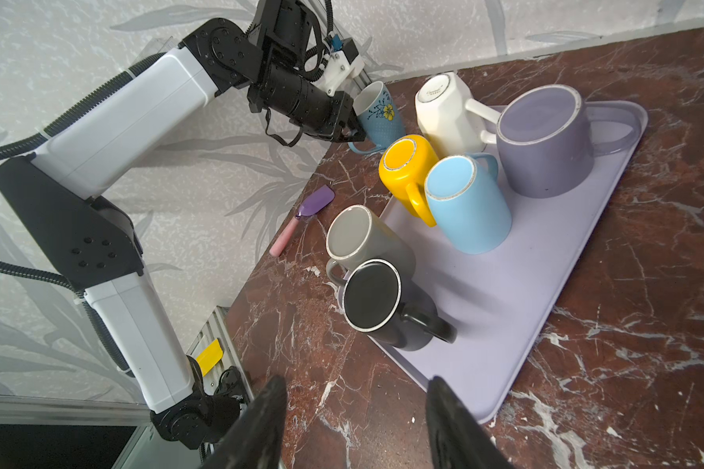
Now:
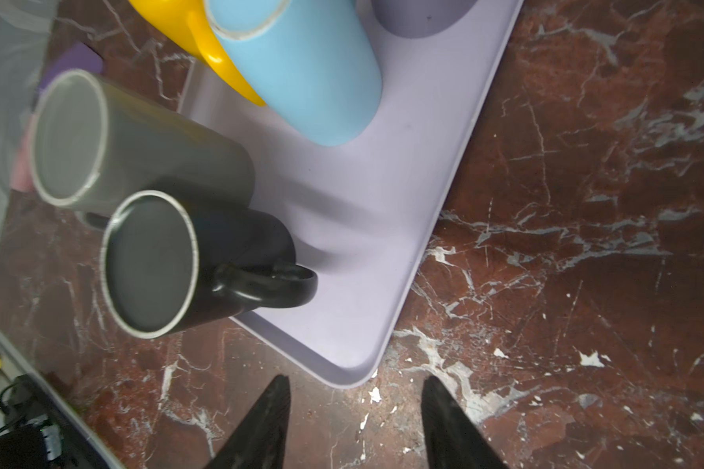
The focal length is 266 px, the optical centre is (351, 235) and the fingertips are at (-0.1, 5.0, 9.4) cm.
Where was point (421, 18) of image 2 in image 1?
[541, 189]
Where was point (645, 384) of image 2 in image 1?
out of view
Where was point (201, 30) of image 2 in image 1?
[413, 191]
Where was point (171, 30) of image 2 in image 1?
[395, 189]
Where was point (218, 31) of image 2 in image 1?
[429, 195]
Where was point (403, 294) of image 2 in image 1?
[520, 362]
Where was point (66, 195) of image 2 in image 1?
[342, 255]
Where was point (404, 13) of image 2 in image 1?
[530, 185]
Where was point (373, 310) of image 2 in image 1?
[495, 370]
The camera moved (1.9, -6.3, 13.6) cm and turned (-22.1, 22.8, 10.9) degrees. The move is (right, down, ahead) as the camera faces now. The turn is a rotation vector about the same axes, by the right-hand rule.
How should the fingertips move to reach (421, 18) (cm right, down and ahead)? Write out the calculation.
Same point in image 1: (541, 189)
Lens distortion: small, but non-square pixels can throw off triangulation
Estimated depth ≈ 18.5 cm
Right of the camera ≈ 4.9 cm
Down from the camera ≈ -14.2 cm
Offset = (right, down, depth) − fingertips = (4.9, -14.2, 18.5) − (-0.1, 5.0, 9.4) = (5.0, -19.2, 9.1) cm
If I closed now, would that point be between the fingertips? no
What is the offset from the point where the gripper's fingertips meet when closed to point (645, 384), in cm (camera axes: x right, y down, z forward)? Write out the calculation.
Same point in image 1: out of view, so can't triangulate
Estimated depth ≈ 15.4 cm
Right of the camera ≈ 17.1 cm
Down from the camera ≈ 8.1 cm
Offset = (right, down, depth) − fingertips = (17.1, 8.1, 15.4) − (-0.1, 5.0, 9.4) = (17.2, 3.1, 6.0) cm
If I closed now, would that point be between the fingertips? no
